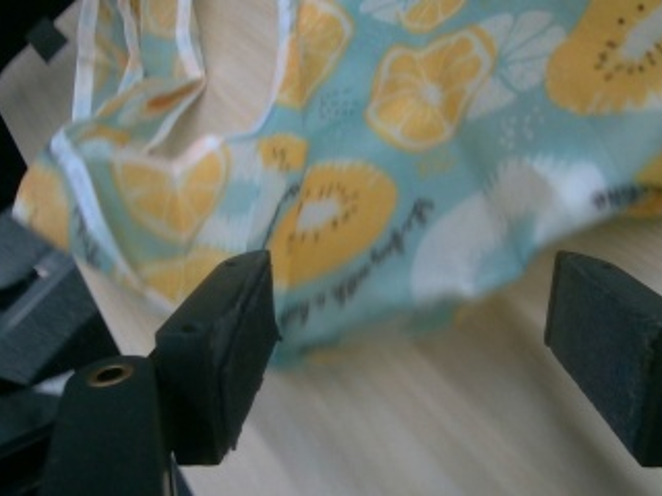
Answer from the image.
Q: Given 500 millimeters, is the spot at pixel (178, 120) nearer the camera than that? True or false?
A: True.
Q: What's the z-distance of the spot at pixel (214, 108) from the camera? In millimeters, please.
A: 221 millimeters.
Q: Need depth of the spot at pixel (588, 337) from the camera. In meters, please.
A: 0.081 meters.
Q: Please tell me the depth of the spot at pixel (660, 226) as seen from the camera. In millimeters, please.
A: 126 millimeters.
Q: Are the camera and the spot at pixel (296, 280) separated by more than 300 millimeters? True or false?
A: False.
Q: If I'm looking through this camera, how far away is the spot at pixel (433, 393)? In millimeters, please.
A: 136 millimeters.
